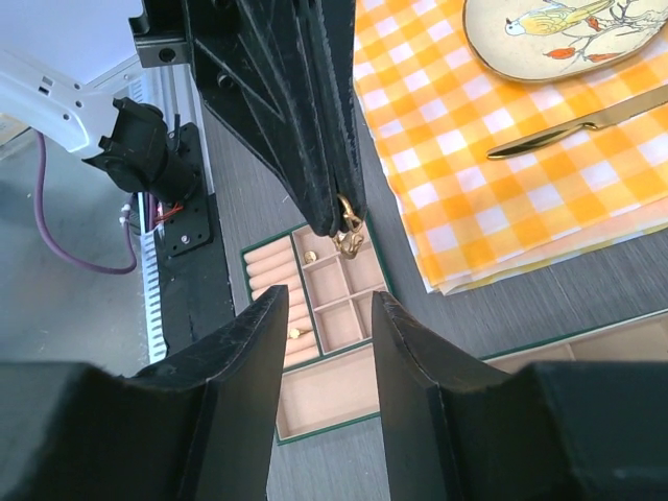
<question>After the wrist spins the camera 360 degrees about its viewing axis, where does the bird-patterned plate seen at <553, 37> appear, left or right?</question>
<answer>right</answer>
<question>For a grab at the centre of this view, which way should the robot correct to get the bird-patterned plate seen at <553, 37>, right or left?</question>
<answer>right</answer>
